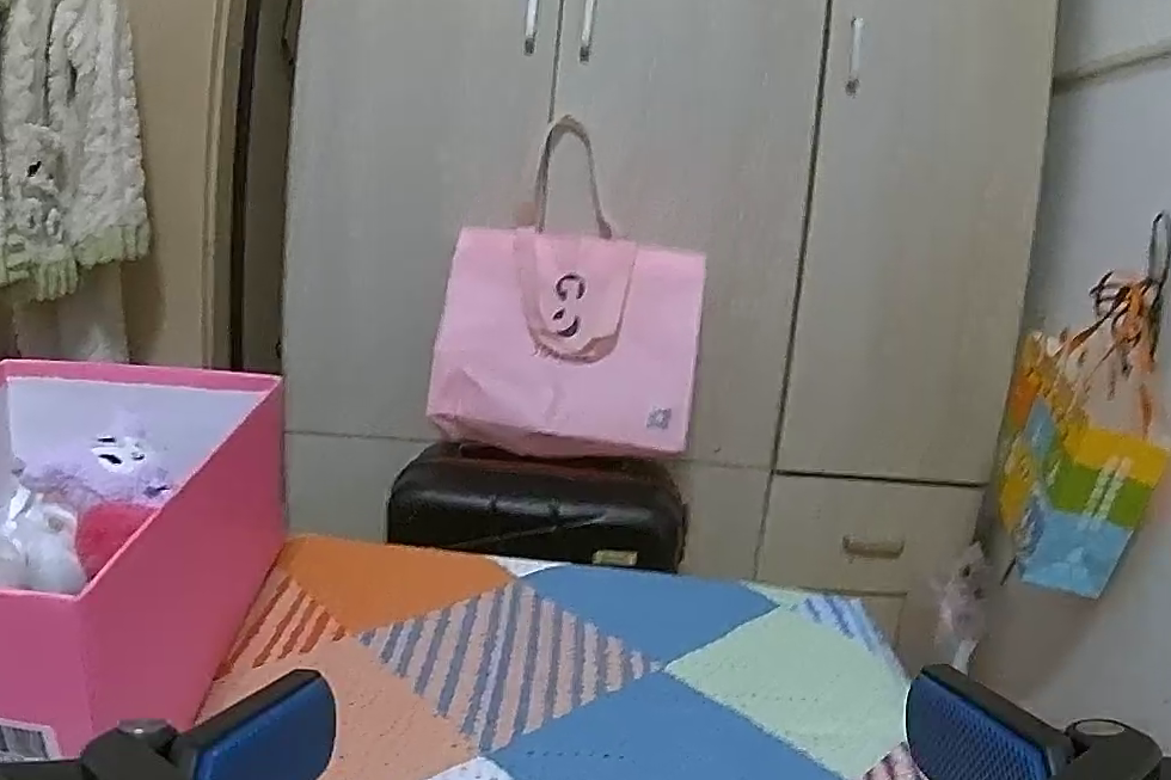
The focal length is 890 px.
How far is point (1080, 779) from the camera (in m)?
0.077
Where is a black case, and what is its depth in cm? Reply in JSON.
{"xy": [457, 496], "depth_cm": 104.0}
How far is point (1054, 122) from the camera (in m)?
1.154
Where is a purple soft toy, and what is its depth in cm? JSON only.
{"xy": [111, 470], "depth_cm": 41.5}
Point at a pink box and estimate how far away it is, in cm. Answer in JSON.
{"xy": [139, 642], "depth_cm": 30.0}
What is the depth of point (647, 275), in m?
1.081
